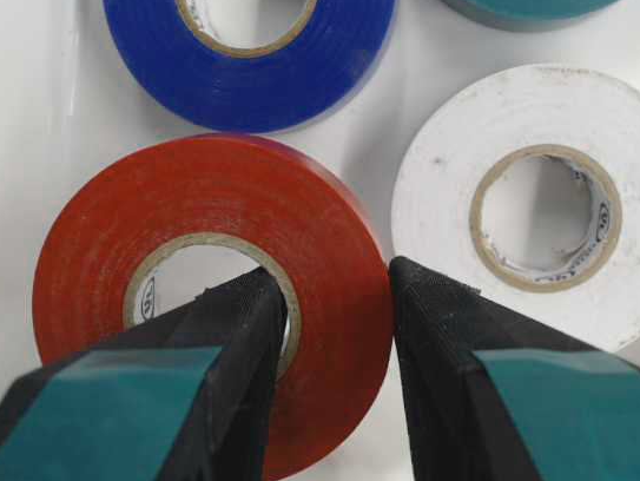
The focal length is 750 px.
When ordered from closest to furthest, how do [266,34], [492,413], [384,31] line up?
1. [492,413]
2. [384,31]
3. [266,34]

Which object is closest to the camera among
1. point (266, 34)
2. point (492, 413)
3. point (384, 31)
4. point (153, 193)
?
point (492, 413)

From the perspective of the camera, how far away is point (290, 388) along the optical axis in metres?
0.130

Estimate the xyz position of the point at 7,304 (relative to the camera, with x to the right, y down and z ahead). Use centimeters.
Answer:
(-9.5, 1.9, 23.0)

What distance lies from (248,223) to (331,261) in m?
0.015

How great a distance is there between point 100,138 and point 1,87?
33 mm

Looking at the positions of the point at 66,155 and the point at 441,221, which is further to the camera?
the point at 66,155

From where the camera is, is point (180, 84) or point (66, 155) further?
point (66, 155)

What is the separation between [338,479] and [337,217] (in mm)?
124

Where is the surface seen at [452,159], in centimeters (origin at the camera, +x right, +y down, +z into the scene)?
(3.4, -2.1, 19.3)

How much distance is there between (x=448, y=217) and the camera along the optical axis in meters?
0.195

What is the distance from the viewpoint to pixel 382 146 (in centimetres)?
21.2

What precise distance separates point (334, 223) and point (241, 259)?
9.9 centimetres

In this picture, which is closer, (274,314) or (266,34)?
(274,314)

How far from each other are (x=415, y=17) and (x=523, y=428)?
6.24 inches

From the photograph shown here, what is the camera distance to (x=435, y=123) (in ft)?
0.631

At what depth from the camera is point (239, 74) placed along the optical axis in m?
0.196

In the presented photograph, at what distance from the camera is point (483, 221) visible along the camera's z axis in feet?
0.686

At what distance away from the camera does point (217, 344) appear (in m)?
0.093

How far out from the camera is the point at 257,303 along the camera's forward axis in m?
0.114

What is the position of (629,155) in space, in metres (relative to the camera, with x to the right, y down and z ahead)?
(0.076, -0.021, 0.188)

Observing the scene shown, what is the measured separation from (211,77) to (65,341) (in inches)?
3.59

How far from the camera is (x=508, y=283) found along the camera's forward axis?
19.5 centimetres
